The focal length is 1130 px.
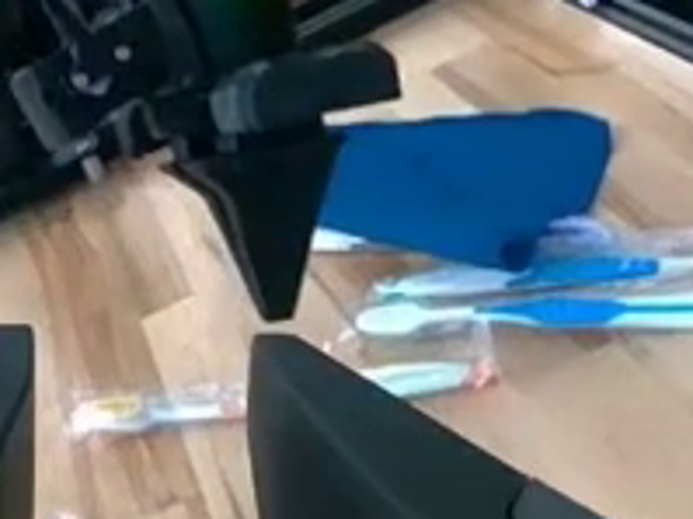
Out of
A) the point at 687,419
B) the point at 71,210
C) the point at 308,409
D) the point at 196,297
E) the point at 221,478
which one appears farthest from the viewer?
the point at 71,210

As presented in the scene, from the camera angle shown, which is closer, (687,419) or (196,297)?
(687,419)

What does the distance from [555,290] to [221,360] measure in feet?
0.52

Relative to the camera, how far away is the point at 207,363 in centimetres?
56.3

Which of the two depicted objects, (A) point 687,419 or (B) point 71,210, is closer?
(A) point 687,419

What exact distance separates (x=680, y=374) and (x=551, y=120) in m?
0.20

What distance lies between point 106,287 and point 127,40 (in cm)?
25.8

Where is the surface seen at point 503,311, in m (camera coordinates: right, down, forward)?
(0.062, 0.021, 0.509)

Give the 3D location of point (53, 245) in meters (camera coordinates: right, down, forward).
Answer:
(-0.187, -0.008, 0.708)

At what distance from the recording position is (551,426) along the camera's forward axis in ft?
1.53

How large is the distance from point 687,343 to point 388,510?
425mm

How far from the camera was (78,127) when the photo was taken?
1.371 ft

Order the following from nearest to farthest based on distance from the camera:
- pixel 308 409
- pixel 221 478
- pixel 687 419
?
pixel 308 409 → pixel 687 419 → pixel 221 478

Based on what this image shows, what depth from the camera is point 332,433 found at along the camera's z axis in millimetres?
86

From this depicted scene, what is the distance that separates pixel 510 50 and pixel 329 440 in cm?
65.7

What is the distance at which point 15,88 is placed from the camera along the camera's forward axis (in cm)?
68.4

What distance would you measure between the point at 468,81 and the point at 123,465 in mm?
324

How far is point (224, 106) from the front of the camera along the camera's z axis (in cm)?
37.7

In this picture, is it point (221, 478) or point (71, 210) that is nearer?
point (221, 478)

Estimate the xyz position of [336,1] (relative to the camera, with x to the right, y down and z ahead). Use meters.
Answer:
(-0.010, -0.187, 0.835)

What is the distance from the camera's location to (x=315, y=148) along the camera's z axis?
0.44 meters

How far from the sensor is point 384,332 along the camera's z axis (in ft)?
1.76

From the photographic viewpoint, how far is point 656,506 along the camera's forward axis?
425 mm
